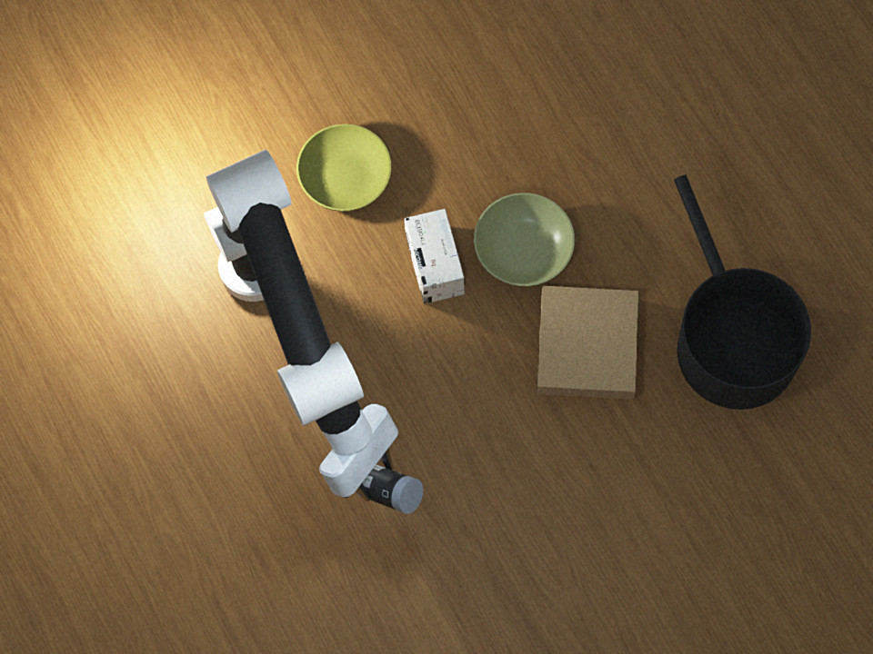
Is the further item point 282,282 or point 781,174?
point 781,174

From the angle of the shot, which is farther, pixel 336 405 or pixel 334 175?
pixel 334 175

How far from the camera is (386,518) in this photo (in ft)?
10.525

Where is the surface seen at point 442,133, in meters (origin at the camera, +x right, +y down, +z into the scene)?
(0.010, -0.325, 3.433)

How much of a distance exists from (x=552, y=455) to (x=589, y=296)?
26.4 cm

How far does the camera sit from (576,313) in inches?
129.06

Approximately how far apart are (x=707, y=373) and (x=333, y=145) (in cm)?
74.3

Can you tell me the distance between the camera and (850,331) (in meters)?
3.305

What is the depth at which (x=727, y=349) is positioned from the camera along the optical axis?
3.293 m

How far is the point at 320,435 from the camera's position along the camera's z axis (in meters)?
3.255

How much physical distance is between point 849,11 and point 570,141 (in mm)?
539

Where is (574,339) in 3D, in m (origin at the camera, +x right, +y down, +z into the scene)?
(0.219, 0.020, 3.264)

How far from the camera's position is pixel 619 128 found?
343.2 cm

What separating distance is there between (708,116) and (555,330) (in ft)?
1.566

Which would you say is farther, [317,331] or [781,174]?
[781,174]

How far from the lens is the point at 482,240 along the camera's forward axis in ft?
10.955

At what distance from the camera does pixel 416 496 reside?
2.921 meters
